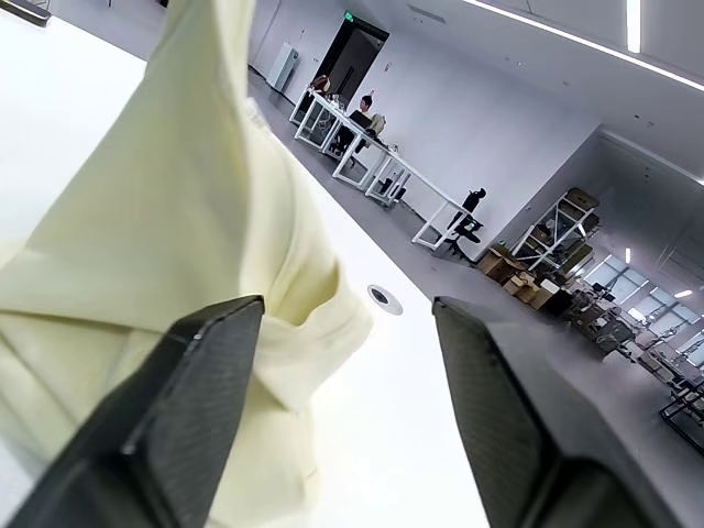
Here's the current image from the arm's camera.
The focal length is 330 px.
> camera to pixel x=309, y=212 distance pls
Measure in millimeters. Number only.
130
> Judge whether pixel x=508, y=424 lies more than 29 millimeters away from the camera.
Yes.
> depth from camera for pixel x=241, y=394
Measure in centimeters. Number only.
8.7
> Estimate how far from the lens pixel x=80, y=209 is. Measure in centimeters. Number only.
13.6
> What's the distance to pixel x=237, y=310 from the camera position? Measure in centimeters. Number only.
8.4
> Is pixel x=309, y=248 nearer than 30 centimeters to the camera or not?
Yes.
